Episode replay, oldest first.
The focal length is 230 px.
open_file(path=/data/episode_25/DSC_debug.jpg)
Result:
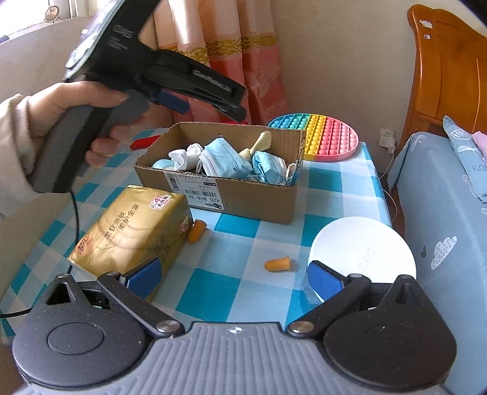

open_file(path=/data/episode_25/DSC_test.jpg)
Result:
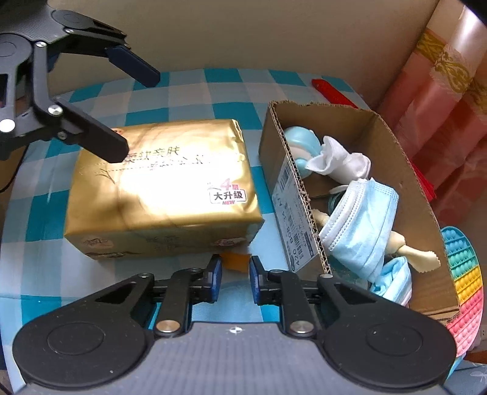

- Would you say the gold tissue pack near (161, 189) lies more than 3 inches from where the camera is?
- Yep.
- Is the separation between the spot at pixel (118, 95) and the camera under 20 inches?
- Yep.
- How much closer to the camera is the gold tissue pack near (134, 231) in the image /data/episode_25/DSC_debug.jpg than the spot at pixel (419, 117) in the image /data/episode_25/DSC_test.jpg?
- 2.6 inches.
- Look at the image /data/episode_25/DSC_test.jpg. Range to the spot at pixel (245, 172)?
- Approx. 6.0 inches.
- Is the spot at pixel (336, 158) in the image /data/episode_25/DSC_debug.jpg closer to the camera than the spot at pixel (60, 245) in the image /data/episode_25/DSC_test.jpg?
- Nope.
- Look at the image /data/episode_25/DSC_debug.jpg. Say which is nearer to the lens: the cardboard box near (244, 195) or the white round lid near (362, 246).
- The white round lid.
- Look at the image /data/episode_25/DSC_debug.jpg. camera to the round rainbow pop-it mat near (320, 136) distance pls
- Approx. 16.8 inches.
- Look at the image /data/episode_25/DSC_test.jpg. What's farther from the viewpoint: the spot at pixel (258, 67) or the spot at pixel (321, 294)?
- The spot at pixel (258, 67).
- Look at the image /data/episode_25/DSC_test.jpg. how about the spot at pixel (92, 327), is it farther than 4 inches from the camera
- Nope.
